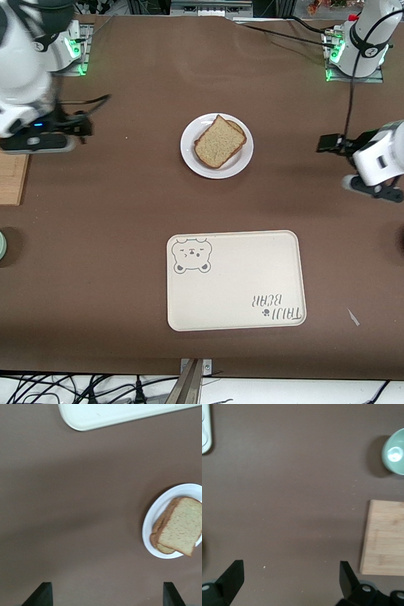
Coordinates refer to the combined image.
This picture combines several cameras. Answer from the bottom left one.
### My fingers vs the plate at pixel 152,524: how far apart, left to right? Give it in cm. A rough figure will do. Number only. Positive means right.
+9

